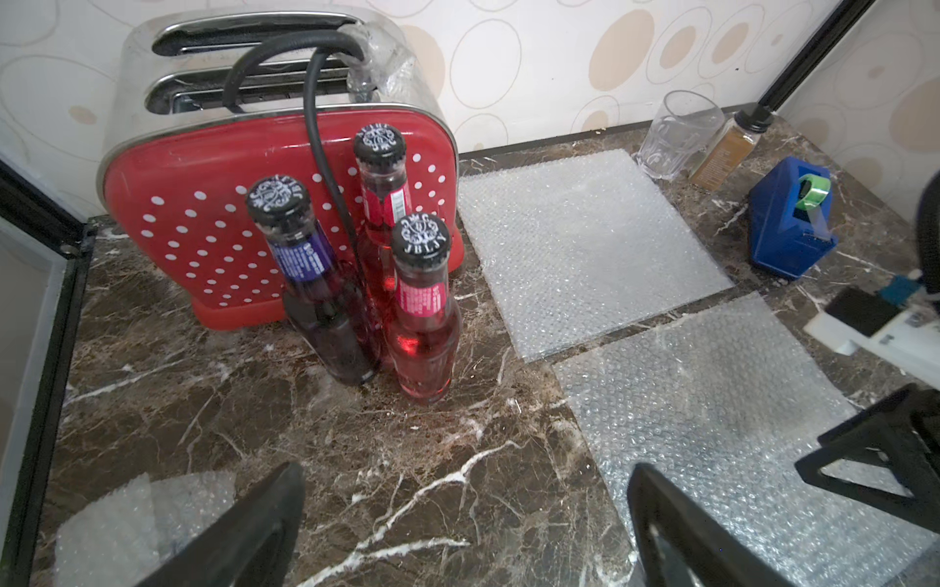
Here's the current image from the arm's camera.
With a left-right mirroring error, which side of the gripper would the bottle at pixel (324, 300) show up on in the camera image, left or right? right
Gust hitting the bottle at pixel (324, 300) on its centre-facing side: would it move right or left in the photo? left
